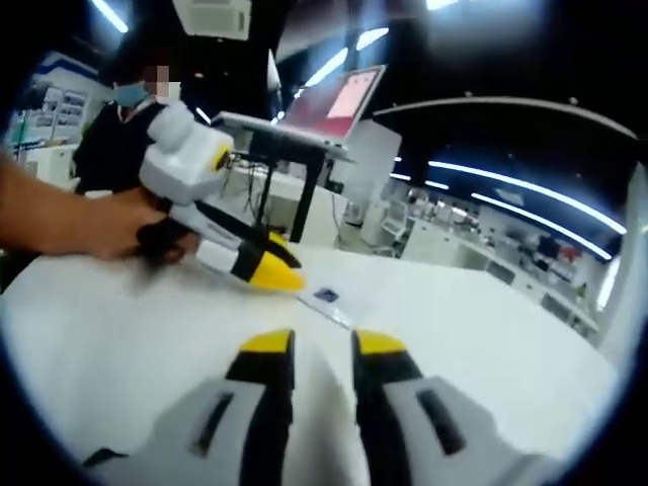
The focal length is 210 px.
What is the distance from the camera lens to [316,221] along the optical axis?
184.8 centimetres

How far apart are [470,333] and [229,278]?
293 millimetres

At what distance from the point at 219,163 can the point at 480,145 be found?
457.3 cm

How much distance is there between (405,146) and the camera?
503.8cm

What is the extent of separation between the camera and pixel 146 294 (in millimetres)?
120

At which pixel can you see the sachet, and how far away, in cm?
(328, 298), 21.3 cm

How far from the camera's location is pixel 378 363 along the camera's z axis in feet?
0.23

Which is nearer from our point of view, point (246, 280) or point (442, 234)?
point (246, 280)

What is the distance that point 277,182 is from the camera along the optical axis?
1.66 metres

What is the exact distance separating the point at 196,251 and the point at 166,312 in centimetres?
5.5

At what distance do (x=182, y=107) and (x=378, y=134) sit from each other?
16.485ft

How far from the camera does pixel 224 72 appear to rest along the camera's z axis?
297.4cm

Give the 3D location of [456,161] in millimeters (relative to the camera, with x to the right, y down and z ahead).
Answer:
(3213, -1891, 4152)

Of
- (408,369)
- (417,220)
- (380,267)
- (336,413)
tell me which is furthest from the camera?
(417,220)

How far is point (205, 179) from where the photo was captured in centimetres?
15.2

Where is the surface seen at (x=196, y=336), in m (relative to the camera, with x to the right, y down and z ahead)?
(-0.082, 0.063, 0.111)

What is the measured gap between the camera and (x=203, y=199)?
0.590 feet

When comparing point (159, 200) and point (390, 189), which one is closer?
point (159, 200)

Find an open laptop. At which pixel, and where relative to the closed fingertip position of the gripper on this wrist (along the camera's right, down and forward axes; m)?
[328,111], offset (0.002, -0.366, 0.323)
